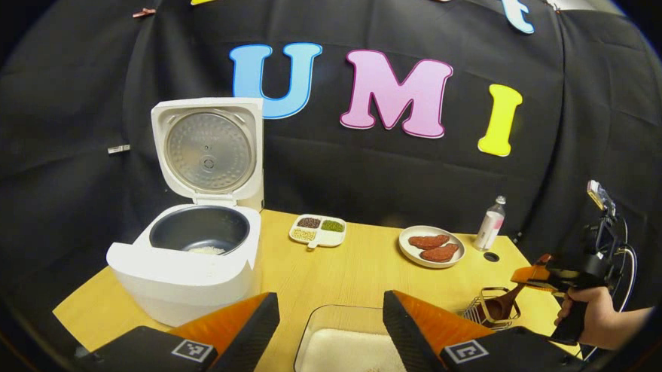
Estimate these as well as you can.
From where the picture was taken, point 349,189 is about 0.752 m away.
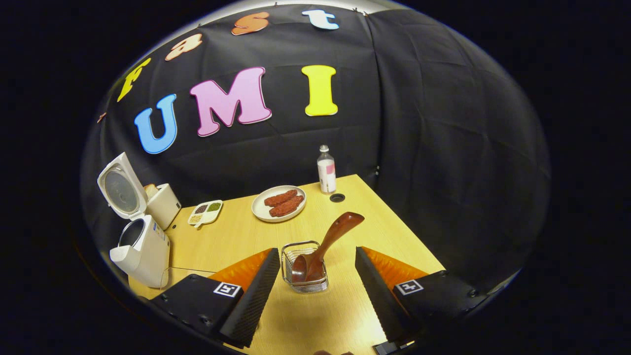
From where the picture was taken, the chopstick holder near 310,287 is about 0.229 m away.
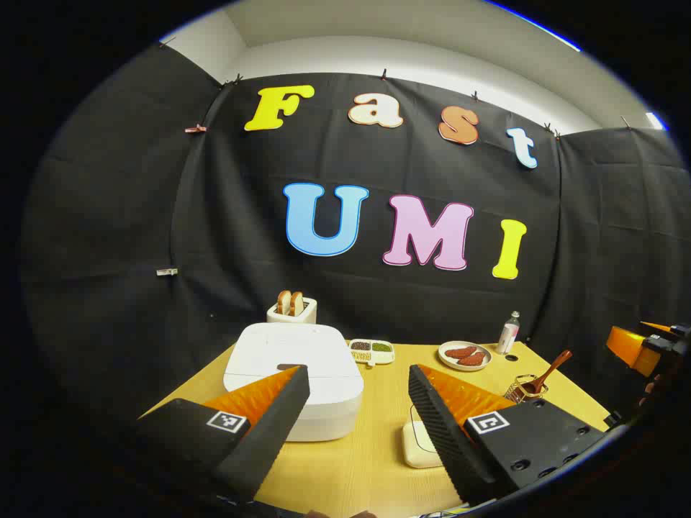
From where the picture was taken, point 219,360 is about 0.546 m away.
